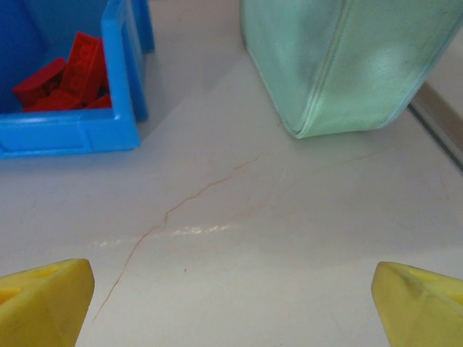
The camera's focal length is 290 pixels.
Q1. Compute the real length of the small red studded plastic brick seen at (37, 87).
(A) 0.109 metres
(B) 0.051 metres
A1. (B) 0.051 metres

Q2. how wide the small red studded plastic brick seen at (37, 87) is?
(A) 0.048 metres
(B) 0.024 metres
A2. (B) 0.024 metres

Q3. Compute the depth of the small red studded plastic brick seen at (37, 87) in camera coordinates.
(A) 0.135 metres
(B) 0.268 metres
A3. (B) 0.268 metres

